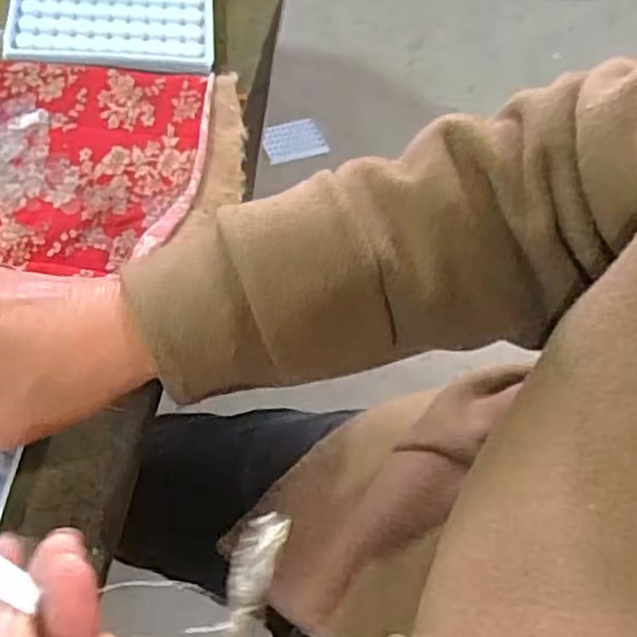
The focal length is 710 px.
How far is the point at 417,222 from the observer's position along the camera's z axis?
0.303m

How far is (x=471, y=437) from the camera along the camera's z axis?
395mm

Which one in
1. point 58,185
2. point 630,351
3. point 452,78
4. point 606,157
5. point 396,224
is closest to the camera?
point 630,351

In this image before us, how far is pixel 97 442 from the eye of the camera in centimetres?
32.8

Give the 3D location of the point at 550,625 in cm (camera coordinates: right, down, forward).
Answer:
(6.9, 9.2, 22.4)

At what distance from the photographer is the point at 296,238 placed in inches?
11.26

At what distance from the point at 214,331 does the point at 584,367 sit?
135mm

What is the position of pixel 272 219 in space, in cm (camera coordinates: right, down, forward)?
(-1.9, -4.0, 29.0)

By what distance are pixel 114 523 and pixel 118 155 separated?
20.2 cm

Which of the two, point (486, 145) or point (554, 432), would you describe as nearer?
point (554, 432)

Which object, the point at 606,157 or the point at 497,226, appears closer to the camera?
the point at 606,157

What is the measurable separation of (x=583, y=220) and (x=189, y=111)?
0.762 feet

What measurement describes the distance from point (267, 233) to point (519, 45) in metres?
1.520

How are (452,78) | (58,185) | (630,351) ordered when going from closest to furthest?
(630,351) → (58,185) → (452,78)

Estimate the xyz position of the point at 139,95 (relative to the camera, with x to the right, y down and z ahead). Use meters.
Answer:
(-0.107, -0.134, 0.415)

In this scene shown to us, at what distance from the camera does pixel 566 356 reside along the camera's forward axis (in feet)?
0.883

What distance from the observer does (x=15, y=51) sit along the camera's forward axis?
416 mm

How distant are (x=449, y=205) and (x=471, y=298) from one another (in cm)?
4.3

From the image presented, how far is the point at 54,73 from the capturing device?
412mm

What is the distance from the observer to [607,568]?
21.9 cm

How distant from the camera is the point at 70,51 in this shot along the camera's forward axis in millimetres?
428

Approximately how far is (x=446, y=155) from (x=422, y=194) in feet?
0.070

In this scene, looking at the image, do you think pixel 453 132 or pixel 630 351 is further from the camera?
pixel 453 132
